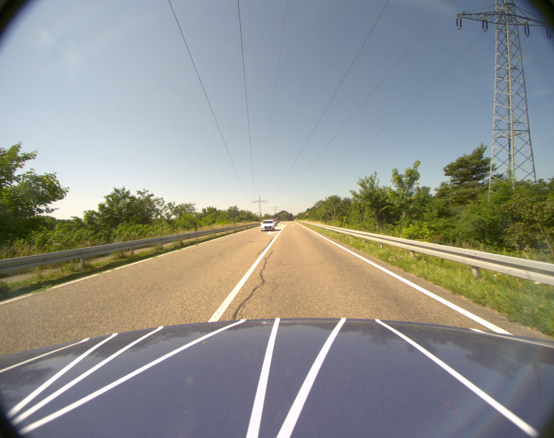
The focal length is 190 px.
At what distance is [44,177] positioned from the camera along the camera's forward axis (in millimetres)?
11085

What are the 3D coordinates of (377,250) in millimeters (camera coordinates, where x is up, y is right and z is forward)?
(-1175, 3981, 7776)

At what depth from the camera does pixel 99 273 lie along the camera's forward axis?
20.7ft

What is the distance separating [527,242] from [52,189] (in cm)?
2387

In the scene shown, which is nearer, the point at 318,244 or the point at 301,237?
the point at 318,244

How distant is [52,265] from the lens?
535 centimetres

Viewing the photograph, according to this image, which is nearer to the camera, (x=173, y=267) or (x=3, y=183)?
(x=173, y=267)

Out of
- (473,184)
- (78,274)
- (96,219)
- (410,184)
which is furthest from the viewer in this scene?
(473,184)

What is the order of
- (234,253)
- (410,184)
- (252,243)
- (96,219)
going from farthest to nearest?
(96,219) → (410,184) → (252,243) → (234,253)

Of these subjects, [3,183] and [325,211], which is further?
[325,211]

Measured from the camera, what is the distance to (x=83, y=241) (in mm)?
10188

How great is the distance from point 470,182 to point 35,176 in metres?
48.2

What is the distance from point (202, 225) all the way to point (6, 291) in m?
27.7

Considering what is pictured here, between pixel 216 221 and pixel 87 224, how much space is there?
18275 millimetres

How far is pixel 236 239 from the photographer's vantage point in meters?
16.5

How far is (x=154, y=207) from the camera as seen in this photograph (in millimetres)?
26875

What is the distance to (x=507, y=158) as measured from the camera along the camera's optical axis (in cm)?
2376

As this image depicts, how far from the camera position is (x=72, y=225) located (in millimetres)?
18335

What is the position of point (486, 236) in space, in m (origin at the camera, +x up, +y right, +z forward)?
(-1.37, 19.27, 18.01)

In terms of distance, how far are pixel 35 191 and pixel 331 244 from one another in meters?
16.6

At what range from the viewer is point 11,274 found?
4522 millimetres

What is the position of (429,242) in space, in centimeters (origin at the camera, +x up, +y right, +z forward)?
(-109, 779, 999)

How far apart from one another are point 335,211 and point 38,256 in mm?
39927
